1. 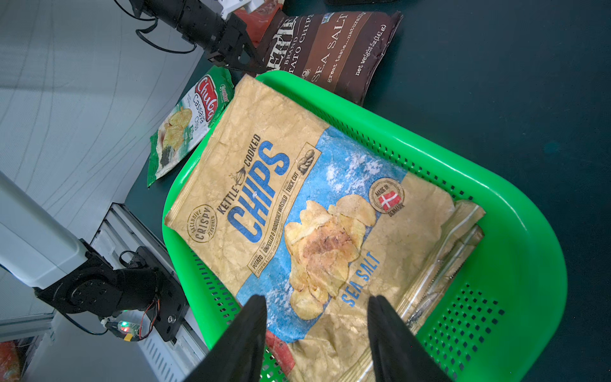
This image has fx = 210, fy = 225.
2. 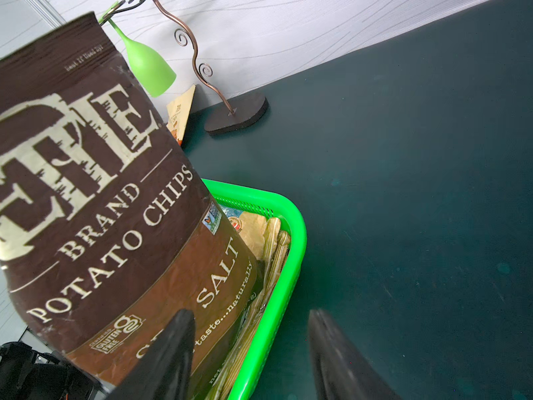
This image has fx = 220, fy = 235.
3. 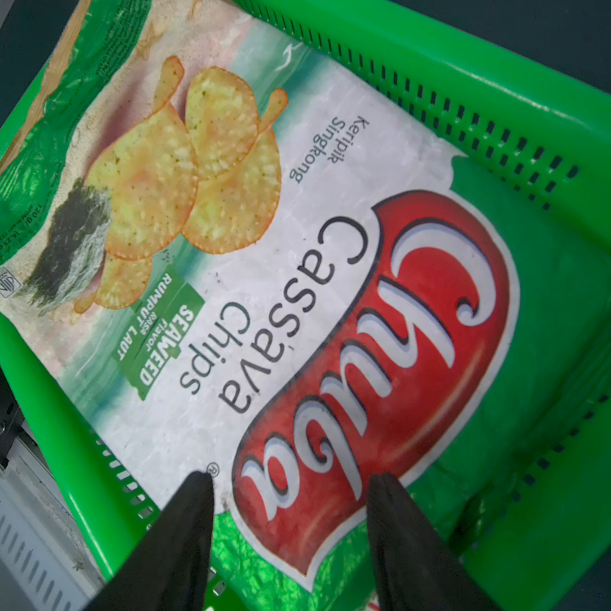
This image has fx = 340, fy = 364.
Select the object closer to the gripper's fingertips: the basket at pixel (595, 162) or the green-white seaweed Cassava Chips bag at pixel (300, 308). green-white seaweed Cassava Chips bag
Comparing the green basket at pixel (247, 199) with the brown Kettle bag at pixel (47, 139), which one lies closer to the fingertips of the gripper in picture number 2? brown Kettle bag
